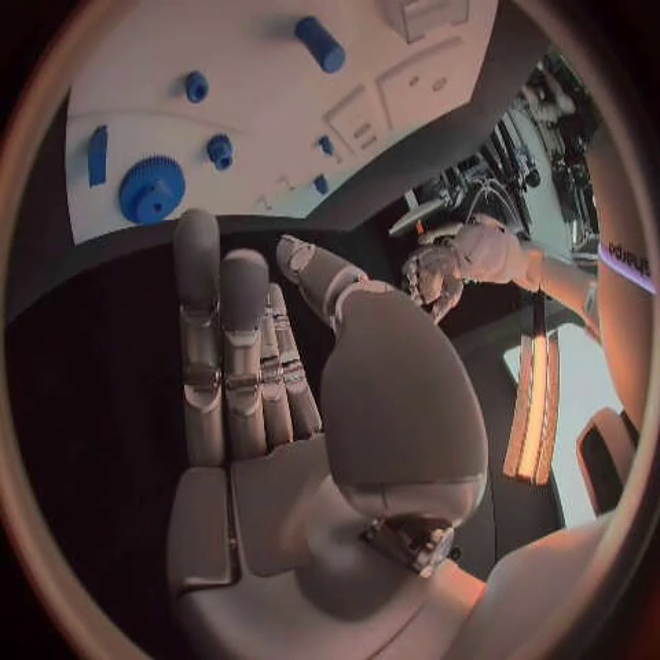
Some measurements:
Operator: Of the spot at x=340, y=172 and the spot at x=348, y=219, which is a longer way from the camera?
[A] the spot at x=340, y=172 [B] the spot at x=348, y=219
Robot: B
Operator: Which of these is closer to the viewer: the spot at x=261, y=193 or the spot at x=480, y=340?
[A] the spot at x=480, y=340 [B] the spot at x=261, y=193
Robot: B
Operator: quick check: the spot at x=476, y=334 or the spot at x=411, y=138 closer to cam?
[A] the spot at x=476, y=334 [B] the spot at x=411, y=138
Robot: B
Operator: How far away from the viewer does the spot at x=255, y=149 sit?
[A] 12 inches [B] 6 inches [C] 25 inches [D] 52 inches
Robot: B
